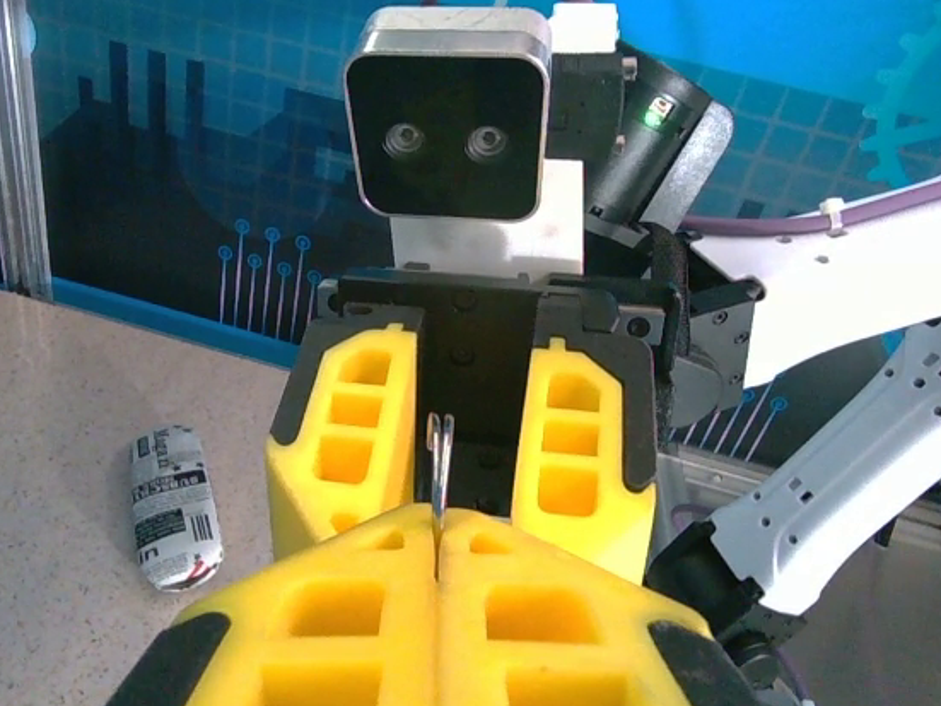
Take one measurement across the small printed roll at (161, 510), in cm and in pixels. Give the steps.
Actual span ~ 6.3 cm
Edge pixels: (131, 515), (214, 502)
Span in the image = sqrt((214 - 131)**2 + (515 - 502)**2) = 84 px
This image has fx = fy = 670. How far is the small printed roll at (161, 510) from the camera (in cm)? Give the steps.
Distance from the camera = focal length * actual span / span in the image = 670 * 6.3 / 84 = 50.2 cm
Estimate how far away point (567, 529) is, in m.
0.112
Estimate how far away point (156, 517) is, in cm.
51.0
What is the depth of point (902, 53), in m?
0.554
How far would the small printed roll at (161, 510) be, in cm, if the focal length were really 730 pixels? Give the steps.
Distance from the camera = focal length * actual span / span in the image = 730 * 6.3 / 84 = 54.8 cm
